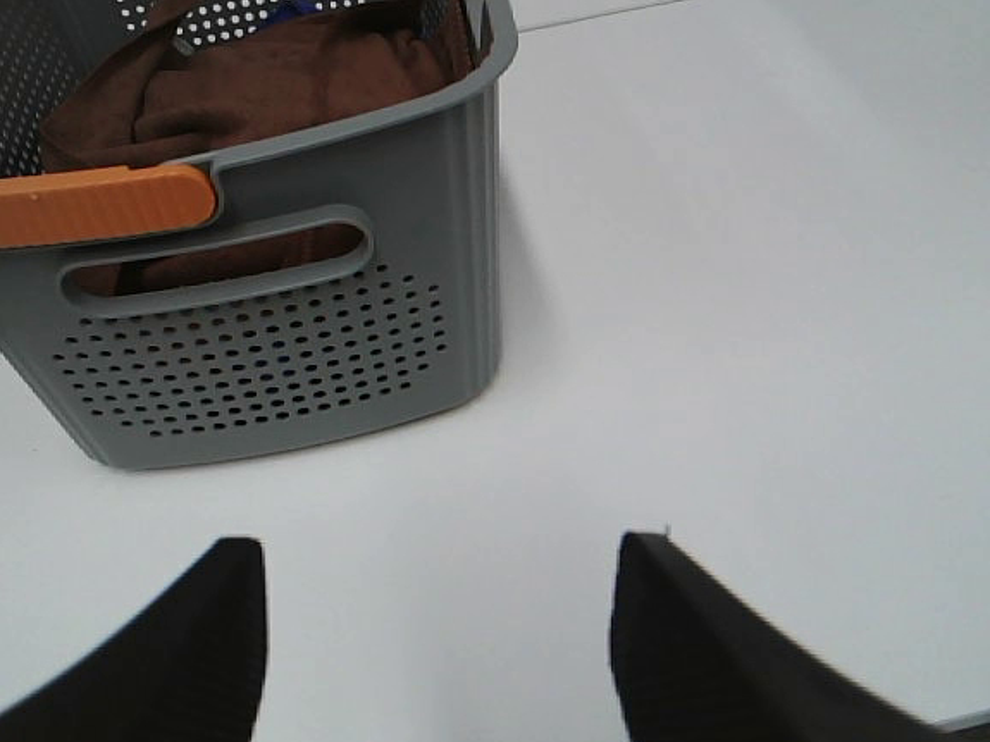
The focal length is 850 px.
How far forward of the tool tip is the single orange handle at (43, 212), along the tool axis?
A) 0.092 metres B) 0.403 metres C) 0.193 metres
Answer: C)
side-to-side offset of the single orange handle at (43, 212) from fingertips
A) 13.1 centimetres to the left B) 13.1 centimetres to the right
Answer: A)
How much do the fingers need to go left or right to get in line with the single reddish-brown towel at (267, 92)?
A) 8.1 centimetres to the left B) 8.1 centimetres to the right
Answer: A)
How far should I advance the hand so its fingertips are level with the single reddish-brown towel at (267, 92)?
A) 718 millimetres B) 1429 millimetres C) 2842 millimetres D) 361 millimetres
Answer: D)
